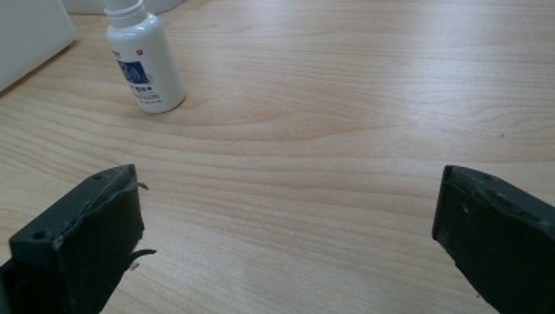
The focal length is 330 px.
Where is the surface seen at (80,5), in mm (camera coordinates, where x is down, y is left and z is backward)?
(-156, 203, -332)

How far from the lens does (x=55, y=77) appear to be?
9.81 inches

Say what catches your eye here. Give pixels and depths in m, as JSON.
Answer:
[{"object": "bottle", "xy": [143, 55], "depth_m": 0.174}]

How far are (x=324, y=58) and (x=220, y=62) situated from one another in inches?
2.87

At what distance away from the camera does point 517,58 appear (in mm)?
200

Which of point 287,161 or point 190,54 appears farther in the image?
point 190,54

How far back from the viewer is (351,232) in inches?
5.17

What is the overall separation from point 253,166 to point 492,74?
0.474ft

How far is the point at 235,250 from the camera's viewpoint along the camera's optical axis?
130mm

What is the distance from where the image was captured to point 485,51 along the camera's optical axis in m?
0.209

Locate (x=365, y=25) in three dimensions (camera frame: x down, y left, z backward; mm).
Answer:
(-97, -65, -250)

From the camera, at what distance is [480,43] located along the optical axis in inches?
8.51

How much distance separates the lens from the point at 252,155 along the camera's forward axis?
0.167 metres

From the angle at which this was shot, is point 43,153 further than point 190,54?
No

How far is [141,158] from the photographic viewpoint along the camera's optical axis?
0.174 metres

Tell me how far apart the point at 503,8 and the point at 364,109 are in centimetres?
15.2

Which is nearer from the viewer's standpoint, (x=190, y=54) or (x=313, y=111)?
(x=313, y=111)

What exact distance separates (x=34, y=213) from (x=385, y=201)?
163mm
